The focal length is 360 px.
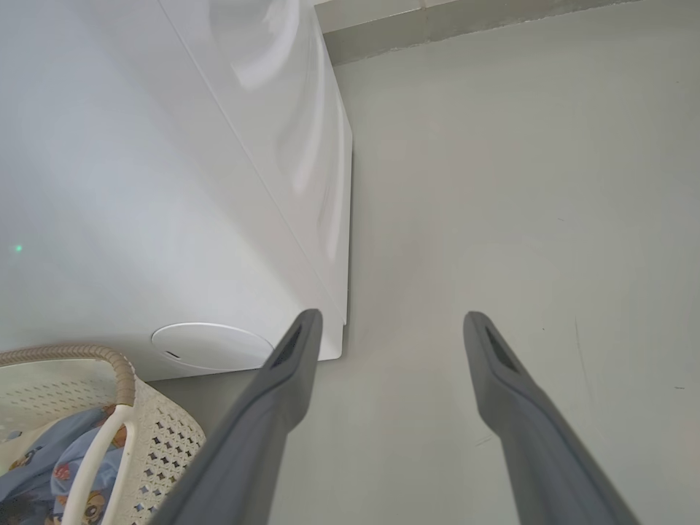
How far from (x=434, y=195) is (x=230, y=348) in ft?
1.064

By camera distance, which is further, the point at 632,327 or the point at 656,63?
the point at 656,63

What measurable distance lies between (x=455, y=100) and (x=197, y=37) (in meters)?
0.544

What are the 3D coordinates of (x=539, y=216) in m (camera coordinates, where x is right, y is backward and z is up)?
(0.232, -0.422, 0.056)

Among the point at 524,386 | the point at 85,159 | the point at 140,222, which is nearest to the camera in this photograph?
the point at 524,386

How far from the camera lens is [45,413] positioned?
0.406 m

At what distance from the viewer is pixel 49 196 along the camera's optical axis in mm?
198

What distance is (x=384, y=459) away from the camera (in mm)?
313

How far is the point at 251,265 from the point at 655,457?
332 millimetres

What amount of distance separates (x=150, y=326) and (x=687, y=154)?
62.7 cm

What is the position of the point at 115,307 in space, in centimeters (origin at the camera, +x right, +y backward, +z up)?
(-17.8, -28.9, -3.5)

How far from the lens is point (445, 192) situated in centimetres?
49.4

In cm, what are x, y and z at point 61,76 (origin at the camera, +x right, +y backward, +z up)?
(-11.3, -14.7, 7.3)

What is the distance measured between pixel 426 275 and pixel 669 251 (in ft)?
0.838

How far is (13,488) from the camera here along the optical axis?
30.7cm

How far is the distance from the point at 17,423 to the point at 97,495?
20.8cm

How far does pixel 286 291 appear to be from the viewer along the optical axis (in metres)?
0.266

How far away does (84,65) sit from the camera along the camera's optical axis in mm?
143

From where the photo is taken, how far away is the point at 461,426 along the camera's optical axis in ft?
1.016

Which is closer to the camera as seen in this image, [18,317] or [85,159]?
[85,159]

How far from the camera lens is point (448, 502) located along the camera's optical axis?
0.279 meters

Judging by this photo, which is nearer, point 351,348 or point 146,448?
point 146,448

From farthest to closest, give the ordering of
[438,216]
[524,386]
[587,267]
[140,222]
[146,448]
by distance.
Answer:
[438,216] > [587,267] > [146,448] > [140,222] > [524,386]
